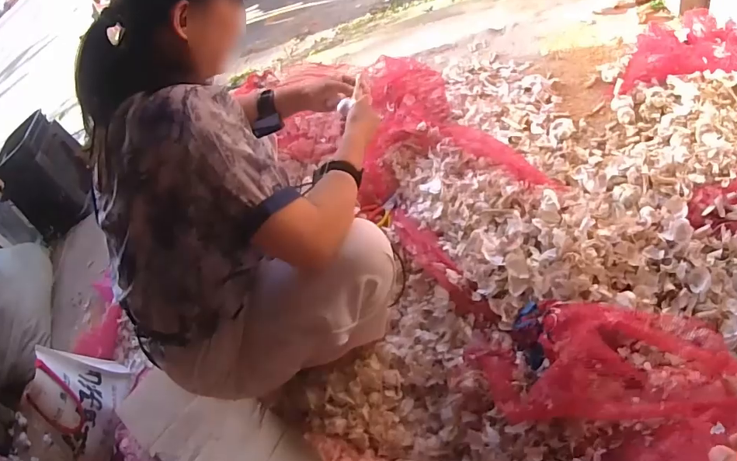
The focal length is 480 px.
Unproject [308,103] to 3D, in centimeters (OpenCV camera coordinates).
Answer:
(-12.6, -24.2, 91.4)

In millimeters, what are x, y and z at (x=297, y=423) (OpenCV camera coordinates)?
(-158, 365, 877)

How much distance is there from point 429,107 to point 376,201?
361 millimetres

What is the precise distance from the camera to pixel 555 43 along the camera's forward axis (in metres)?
1.34

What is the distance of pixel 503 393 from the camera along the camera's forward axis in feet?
2.42

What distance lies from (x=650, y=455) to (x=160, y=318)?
77.0cm

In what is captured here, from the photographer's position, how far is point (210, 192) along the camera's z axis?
1.917 ft

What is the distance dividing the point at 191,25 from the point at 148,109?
0.418ft

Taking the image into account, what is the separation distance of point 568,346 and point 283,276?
470 mm

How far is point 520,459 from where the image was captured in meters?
0.69

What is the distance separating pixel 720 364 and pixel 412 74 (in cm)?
115.0

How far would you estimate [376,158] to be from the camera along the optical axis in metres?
1.18

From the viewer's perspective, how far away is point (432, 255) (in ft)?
3.14

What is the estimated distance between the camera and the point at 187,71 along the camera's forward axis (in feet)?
1.97

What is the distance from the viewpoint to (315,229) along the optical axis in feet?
2.26

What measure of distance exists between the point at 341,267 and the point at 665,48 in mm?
1119

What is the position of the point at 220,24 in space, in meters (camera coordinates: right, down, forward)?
(-0.221, -0.269, 0.597)

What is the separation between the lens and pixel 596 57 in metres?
1.25
